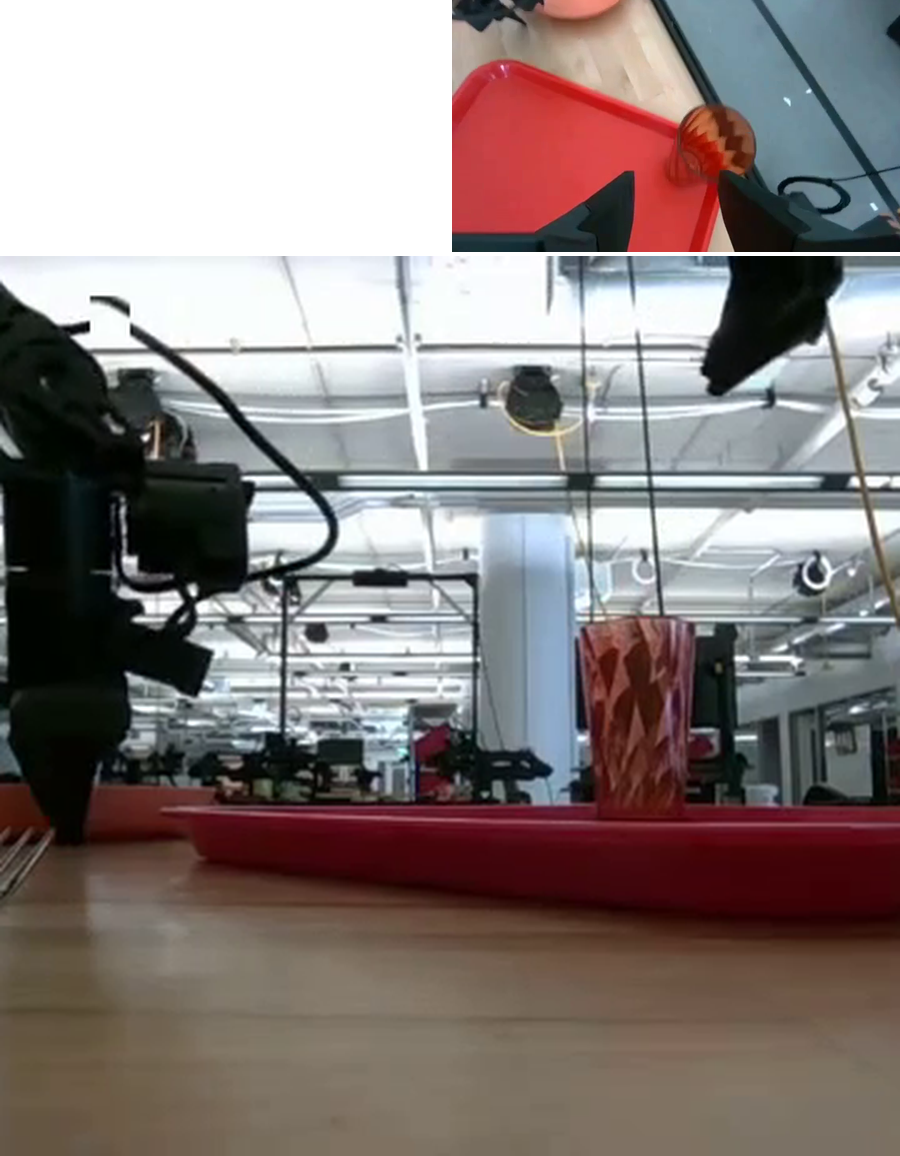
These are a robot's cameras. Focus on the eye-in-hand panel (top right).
the cup at x=713, y=147 axial distance ahead of gripper	9.5 inches
TCP lateral offset to the cup at x=713, y=147	right: 3.1 inches
